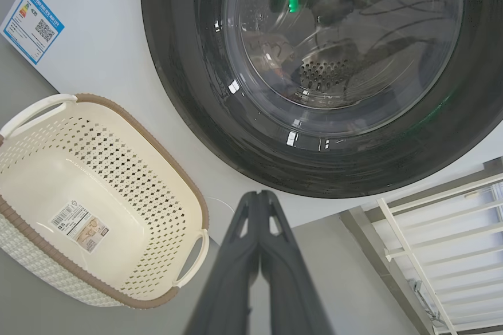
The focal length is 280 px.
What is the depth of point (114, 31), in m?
0.37
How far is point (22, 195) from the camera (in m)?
0.37
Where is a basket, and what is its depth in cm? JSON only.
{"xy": [73, 178], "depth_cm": 43.6}
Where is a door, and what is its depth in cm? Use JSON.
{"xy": [188, 93], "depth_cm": 37.2}
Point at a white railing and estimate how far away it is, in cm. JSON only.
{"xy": [482, 223], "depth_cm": 142.0}
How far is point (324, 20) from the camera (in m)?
0.34
